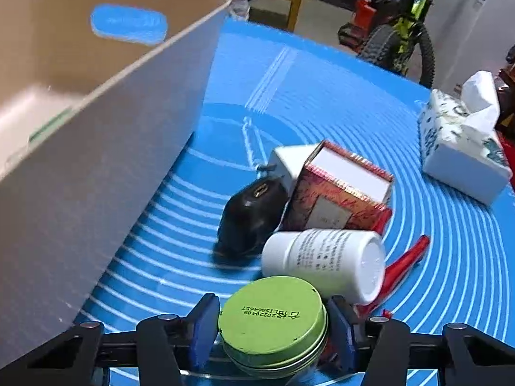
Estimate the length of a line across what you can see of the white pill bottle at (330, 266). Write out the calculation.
Actual size ≈ 6.5 cm
Endpoints: (261, 263), (385, 269)
Size in the image = √((385 - 261)² + (269 - 263)²) = 124 px
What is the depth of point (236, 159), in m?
0.28
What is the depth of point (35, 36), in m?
0.24
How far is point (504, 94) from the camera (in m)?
1.02
